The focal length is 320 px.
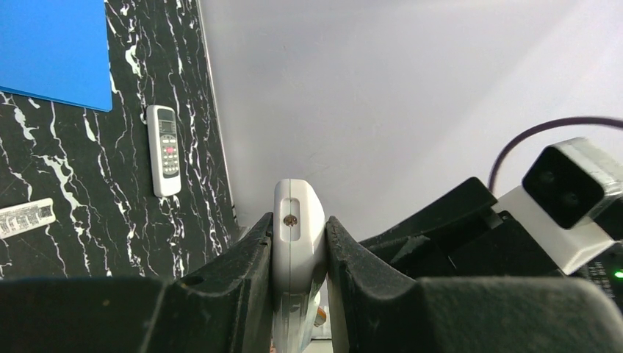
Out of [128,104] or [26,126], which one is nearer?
[26,126]

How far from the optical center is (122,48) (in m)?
0.407

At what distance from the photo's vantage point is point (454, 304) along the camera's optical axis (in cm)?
3.3

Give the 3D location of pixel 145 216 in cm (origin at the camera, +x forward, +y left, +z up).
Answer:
(44.4, 22.5, -5.2)

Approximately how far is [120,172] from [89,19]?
17.6cm

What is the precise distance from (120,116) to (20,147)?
134 mm

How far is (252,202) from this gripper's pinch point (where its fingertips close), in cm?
69.6

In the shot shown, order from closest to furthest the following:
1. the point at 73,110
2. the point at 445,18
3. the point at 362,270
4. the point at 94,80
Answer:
the point at 362,270 < the point at 73,110 < the point at 94,80 < the point at 445,18

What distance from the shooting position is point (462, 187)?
21.4cm

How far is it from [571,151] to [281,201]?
177mm

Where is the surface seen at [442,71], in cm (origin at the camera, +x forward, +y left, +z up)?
(65.3, -28.3, 22.3)

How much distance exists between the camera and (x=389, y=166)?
2.426 feet

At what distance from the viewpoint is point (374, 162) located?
743mm

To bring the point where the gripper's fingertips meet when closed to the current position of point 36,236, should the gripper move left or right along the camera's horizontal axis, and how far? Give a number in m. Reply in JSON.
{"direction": "left", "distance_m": 0.245}

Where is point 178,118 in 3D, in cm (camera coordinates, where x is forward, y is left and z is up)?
(53.8, 21.5, 10.3)

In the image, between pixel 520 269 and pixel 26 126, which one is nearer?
pixel 520 269

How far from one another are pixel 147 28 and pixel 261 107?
31.3 cm

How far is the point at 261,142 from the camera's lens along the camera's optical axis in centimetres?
76.9

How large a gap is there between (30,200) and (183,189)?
264mm

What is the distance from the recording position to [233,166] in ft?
2.609

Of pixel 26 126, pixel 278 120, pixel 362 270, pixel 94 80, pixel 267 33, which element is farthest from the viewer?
pixel 278 120

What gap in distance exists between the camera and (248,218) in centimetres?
85.0

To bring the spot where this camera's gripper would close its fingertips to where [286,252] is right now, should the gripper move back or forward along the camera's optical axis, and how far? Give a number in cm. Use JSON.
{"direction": "back", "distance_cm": 4.1}

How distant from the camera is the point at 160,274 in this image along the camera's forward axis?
0.474 meters

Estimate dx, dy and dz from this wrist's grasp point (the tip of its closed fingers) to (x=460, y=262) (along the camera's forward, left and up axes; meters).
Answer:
(0.059, -0.104, -0.037)

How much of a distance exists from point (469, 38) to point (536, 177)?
0.535 m

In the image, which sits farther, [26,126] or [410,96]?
[410,96]
